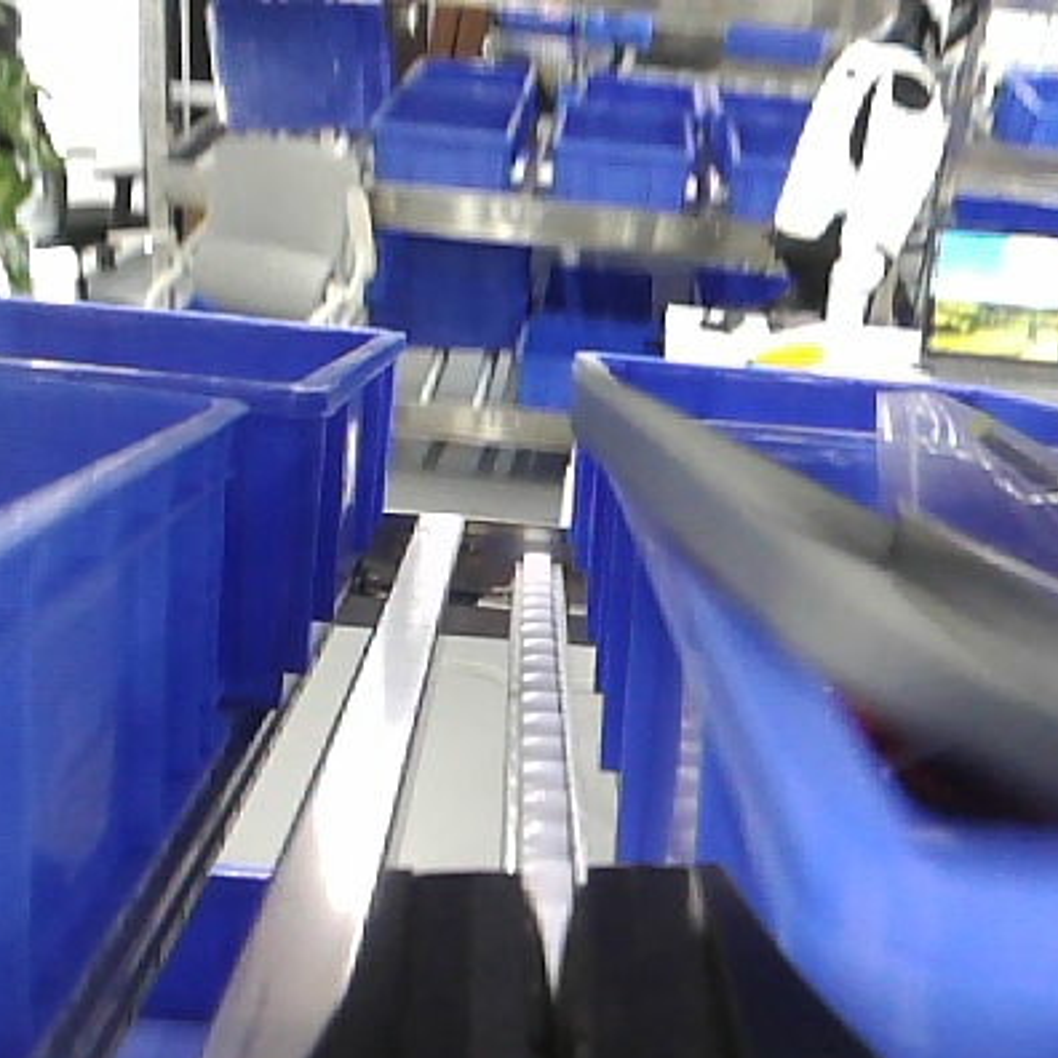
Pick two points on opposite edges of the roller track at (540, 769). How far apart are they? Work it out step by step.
Actual size: about 3.4 cm
Endpoints: (506, 769), (575, 769)
Apparent size = 575 - 506 = 69 px
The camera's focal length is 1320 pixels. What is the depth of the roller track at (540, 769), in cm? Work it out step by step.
Distance = focal length * actual size / apparent size = 1320 * 3.4 / 69 = 65.0 cm
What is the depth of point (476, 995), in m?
0.10
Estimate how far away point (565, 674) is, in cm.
78.3
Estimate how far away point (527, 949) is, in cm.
10.5
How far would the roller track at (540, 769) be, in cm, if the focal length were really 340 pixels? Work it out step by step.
Distance = focal length * actual size / apparent size = 340 * 3.4 / 69 = 16.8 cm
